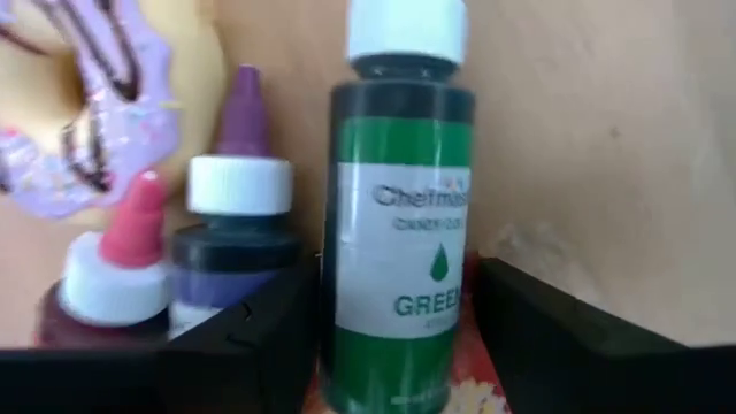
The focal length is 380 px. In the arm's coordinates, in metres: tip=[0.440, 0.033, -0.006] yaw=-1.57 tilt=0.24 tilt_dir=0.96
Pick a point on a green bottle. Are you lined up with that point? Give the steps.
Green bottle: pixel (400, 230)
Going straight down, the gripper lands at: (401, 269)
Gap right in the picture ~ 0.003 m
Gap up in the picture ~ 0.020 m
Picture right, in the arm's axes = (cos(yaw), sin(yaw)) = (cos(-1.57), sin(-1.57)) = (0.001, -1.000)
Picture up, in the arm's axes = (-sin(yaw), cos(yaw)) = (1.000, 0.001)
Move = gap right * picture right + gap up * picture up = 0.003 * (0.001, -1.000) + 0.020 * (1.000, 0.001) = (0.020, -0.003) m
Target = tip + move = (0.440, 0.033) + (0.020, -0.003) = (0.460, 0.030) m
Length of the move = sqrt(0.020**2 + (-0.003)**2) = 0.02022 m
Lined up (within 0.02 m)? 0.02022 >= 0.02, so no
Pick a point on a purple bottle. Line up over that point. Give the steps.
Purple bottle: pixel (225, 230)
Going straight down, the gripper lands at: (401, 269)
Gap right in the picture ~ -0.041 m
Gap up in the picture ~ 0.016 m
Picture right, in the arm's axes = (cos(yaw), sin(yaw)) = (cos(-1.57), sin(-1.57)) = (0.001, -1.000)
Picture up, in the arm's axes = (-sin(yaw), cos(yaw)) = (1.000, 0.001)
Move = gap right * picture right + gap up * picture up = -0.041 * (0.001, -1.000) + 0.016 * (1.000, 0.001) = (0.016, 0.041) m
Target = tip + move = (0.440, 0.033) + (0.016, 0.041) = (0.456, 0.074) m
Length of the move = sqrt(0.016**2 + 0.041**2) = 0.044 m
Lined up to begin with (within 0.02 m)? 0.044 >= 0.02, so no
